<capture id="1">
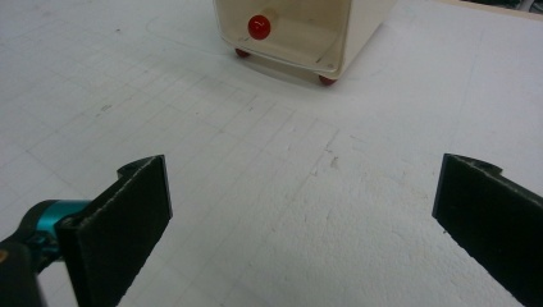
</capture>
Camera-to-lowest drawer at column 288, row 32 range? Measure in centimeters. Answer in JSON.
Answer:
{"value_cm": 21.5}
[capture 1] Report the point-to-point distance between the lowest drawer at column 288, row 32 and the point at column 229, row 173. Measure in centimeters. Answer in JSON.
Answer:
{"value_cm": 11.7}
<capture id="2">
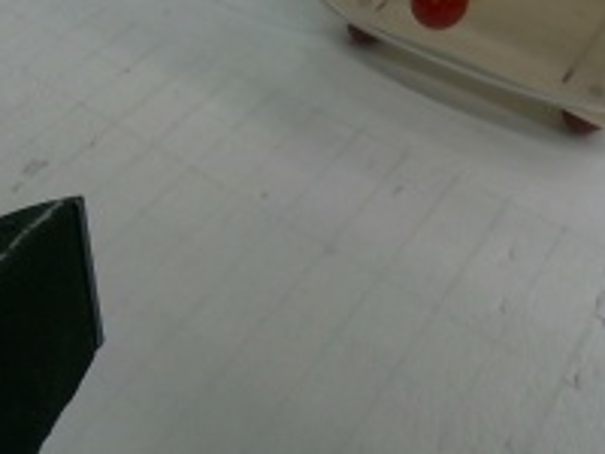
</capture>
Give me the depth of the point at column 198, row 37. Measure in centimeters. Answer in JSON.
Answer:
{"value_cm": 27.3}
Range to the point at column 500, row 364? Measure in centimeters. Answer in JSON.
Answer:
{"value_cm": 17.9}
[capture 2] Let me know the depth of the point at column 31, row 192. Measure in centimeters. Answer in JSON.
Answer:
{"value_cm": 22.7}
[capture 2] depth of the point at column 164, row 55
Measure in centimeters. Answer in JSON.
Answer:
{"value_cm": 26.7}
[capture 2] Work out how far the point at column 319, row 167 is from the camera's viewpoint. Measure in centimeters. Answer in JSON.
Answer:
{"value_cm": 22.6}
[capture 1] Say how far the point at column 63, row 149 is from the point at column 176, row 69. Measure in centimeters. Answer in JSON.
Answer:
{"value_cm": 11.9}
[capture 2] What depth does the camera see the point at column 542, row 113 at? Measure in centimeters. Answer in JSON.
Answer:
{"value_cm": 23.6}
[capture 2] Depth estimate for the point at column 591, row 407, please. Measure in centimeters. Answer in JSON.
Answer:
{"value_cm": 17.0}
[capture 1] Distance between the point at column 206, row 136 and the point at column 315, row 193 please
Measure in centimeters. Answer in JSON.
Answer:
{"value_cm": 9.4}
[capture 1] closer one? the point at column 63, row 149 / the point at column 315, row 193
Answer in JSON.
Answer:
{"value": "point at column 315, row 193"}
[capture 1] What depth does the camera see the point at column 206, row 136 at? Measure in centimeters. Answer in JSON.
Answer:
{"value_cm": 21.3}
